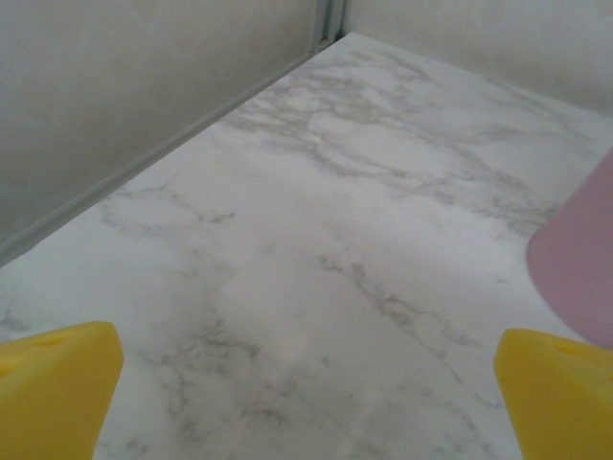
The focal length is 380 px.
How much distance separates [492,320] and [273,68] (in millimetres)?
365

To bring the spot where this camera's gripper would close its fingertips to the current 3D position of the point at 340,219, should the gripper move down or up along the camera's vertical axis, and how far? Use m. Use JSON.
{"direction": "up", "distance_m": 0.035}

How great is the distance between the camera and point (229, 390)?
173 mm

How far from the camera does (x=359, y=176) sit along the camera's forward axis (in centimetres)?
28.1

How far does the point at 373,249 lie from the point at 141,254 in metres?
0.139

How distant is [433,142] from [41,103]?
11.46 inches

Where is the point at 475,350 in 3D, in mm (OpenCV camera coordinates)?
(90, 64, 197)

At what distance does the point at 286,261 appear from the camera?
0.735ft

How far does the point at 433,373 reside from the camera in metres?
0.187

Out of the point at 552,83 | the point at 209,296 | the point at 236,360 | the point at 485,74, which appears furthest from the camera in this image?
the point at 485,74

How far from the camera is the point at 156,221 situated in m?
0.234

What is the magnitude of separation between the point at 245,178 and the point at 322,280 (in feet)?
0.322

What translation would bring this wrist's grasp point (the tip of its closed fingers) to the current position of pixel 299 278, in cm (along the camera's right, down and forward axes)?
(-0.4, -0.1, 12.2)

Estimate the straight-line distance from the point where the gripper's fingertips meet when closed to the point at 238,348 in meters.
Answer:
0.102

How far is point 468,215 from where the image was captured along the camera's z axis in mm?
264

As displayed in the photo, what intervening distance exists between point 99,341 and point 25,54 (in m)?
0.219

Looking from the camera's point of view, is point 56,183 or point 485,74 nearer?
point 56,183

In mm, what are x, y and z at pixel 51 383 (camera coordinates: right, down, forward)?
(-49, 30, 71)

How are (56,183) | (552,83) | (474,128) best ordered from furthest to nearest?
(552,83)
(474,128)
(56,183)

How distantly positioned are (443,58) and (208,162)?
1.140 feet

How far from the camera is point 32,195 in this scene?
255mm

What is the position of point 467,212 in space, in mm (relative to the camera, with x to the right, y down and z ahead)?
(116, -11, 267)

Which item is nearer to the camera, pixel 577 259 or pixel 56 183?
pixel 577 259

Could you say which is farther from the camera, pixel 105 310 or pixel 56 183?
pixel 56 183

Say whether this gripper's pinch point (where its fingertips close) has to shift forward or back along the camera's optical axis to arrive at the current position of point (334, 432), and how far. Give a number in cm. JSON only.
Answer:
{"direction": "forward", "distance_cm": 7.0}

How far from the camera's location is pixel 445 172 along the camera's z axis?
0.295 meters

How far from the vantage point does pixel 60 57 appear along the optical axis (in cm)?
23.6
